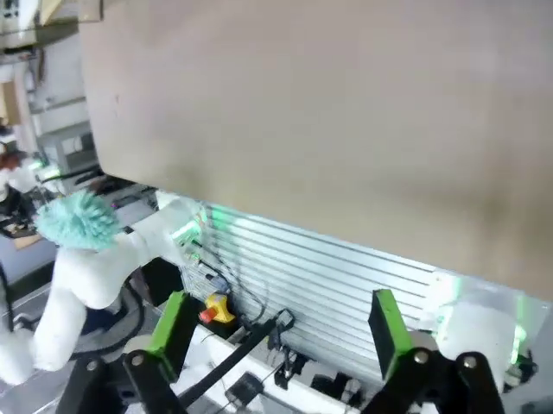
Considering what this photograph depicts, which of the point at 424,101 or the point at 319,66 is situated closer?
the point at 424,101

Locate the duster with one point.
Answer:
[79, 220]

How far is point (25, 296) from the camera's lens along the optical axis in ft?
9.668

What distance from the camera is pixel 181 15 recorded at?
0.430 m

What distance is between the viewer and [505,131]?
0.241m

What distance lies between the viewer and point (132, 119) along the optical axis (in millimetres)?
632

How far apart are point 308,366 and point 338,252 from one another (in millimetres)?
391

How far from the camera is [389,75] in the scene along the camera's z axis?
11.62 inches

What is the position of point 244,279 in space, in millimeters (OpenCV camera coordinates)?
(-88, 182, 847)

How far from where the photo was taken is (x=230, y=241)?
82.1 centimetres

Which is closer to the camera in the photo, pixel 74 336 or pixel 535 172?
pixel 535 172

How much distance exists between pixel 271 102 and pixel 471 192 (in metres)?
0.272

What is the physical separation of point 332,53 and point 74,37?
3320 mm

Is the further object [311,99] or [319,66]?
[311,99]

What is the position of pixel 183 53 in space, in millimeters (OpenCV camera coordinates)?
(-156, -268, 460)

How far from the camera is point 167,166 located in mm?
613

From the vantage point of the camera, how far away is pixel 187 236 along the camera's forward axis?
2.786 feet

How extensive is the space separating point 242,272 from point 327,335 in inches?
11.12
